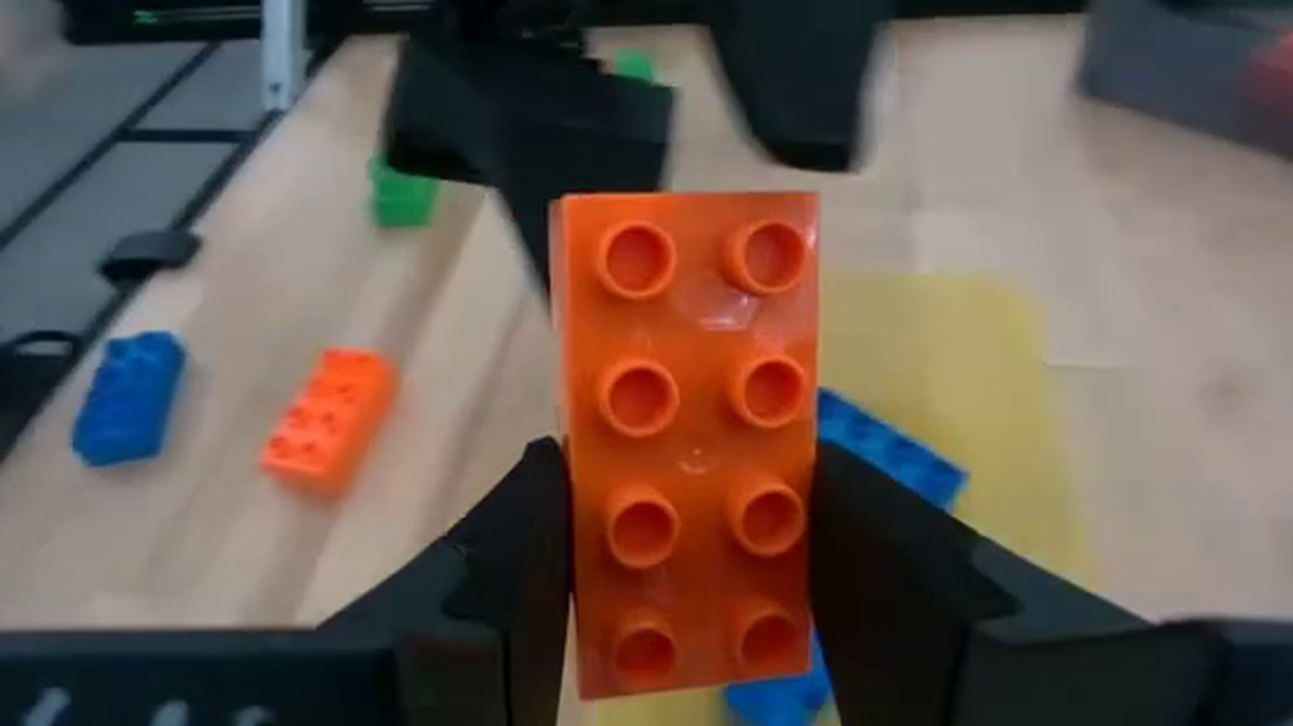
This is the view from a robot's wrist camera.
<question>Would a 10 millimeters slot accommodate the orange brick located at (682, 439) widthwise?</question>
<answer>nope</answer>
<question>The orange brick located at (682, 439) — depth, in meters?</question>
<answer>0.091 meters</answer>
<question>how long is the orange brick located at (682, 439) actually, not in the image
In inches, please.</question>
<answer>2.4 inches</answer>
